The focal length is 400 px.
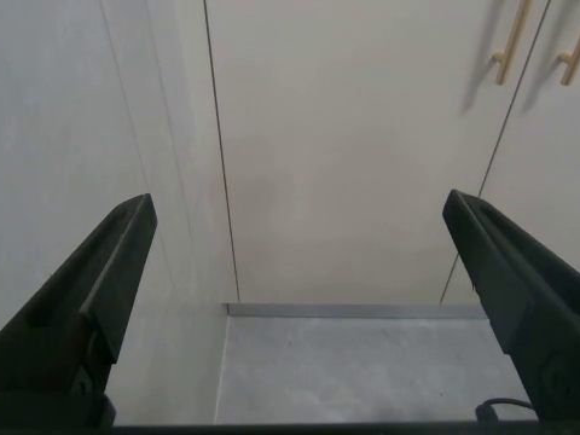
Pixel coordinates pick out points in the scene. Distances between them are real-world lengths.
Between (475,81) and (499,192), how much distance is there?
0.614 ft

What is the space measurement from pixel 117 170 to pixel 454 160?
459mm

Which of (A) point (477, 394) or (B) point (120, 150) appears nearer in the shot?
(B) point (120, 150)

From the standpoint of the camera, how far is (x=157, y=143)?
1.151ft

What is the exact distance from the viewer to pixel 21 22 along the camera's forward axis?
0.551 ft

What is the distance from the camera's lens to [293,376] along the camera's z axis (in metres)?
0.72

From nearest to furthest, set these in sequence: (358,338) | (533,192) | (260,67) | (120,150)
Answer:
1. (120,150)
2. (260,67)
3. (533,192)
4. (358,338)

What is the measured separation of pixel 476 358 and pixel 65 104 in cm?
80.3

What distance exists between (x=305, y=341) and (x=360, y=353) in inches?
4.30

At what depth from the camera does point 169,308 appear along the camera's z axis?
1.295 feet

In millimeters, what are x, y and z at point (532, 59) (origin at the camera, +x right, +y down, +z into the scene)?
(292, -190, 486)

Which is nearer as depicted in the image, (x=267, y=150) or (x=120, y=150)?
(x=120, y=150)

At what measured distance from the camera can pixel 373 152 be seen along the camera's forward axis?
1.791ft

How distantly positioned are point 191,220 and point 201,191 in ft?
0.23

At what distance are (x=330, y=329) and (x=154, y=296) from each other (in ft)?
1.71

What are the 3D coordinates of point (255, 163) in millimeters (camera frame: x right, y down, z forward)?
(-48, -74, 543)

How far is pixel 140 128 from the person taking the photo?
31.0 centimetres

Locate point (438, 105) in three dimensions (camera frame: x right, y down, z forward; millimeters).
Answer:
(188, -143, 512)

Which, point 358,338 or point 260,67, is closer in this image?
point 260,67

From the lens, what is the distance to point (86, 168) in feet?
0.74

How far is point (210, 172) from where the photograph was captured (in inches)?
21.50

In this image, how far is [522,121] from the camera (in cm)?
53.3

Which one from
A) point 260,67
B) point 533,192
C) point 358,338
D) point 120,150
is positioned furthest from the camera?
point 358,338
